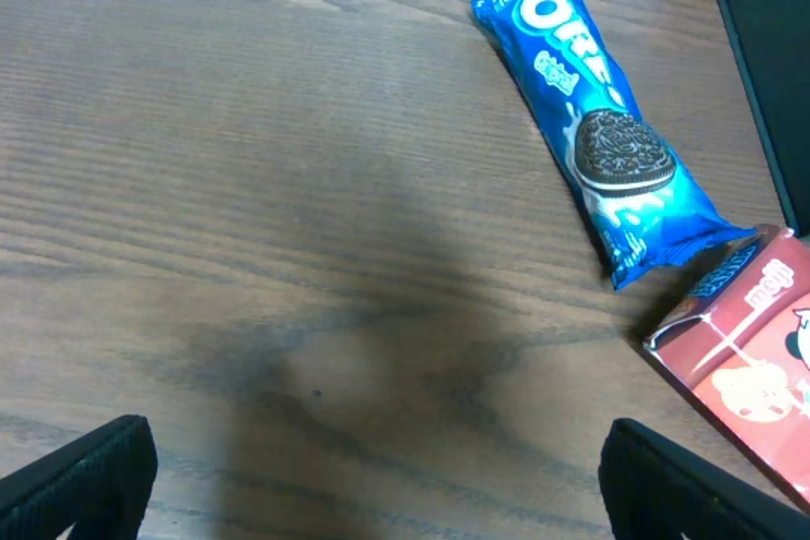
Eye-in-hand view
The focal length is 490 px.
The vertical direction in the picture that takes the glossy blue packet at pixel [656, 218] to the red snack box at pixel [752, 339] is down.
The gripper lines up with the glossy blue packet at pixel [656, 218] by moving to the right.
In the image, the sideways direction away from the red snack box at pixel [752, 339] for the gripper is left.
